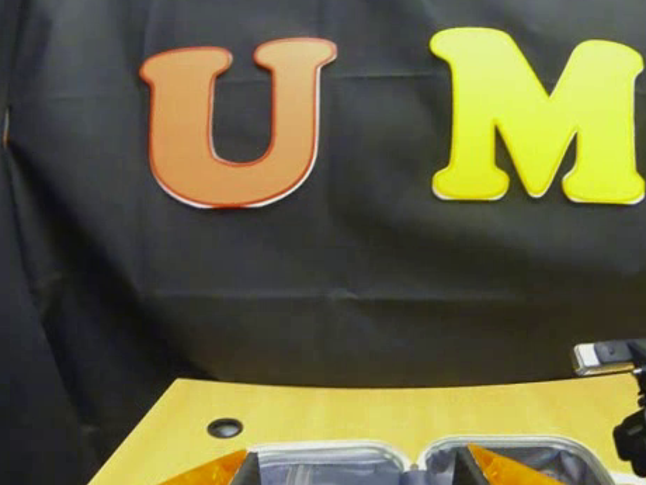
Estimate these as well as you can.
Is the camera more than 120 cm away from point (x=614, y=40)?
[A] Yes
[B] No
[B] No

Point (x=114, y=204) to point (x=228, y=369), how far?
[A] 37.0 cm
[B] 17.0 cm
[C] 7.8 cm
[A] 37.0 cm

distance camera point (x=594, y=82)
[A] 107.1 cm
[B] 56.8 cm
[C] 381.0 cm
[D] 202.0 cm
[B] 56.8 cm

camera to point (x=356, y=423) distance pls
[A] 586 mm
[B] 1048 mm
[A] 586 mm

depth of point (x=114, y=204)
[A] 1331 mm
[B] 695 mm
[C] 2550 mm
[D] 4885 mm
[B] 695 mm

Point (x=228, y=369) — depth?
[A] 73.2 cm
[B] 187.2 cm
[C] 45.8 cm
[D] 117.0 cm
[A] 73.2 cm

